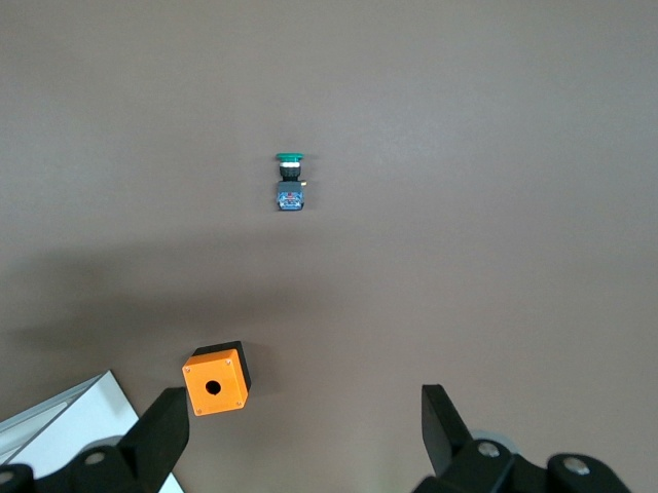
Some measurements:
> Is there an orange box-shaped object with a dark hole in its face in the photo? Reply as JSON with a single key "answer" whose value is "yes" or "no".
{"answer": "yes"}
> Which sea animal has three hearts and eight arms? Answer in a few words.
The octopus
> How far are the fingers' ends from the green-capped button at (290, 184)? Answer in inches. Reply in plain English.
Right now, the green-capped button at (290, 184) is 16.4 inches from the gripper tips.
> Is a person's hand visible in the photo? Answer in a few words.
No, no hand is visible.
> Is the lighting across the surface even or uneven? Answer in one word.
Uneven
